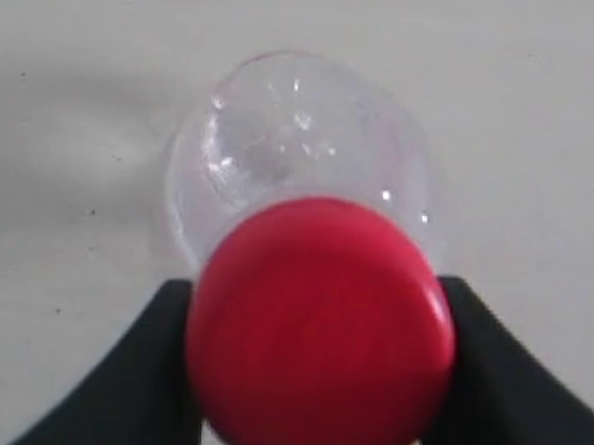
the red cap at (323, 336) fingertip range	3 centimetres
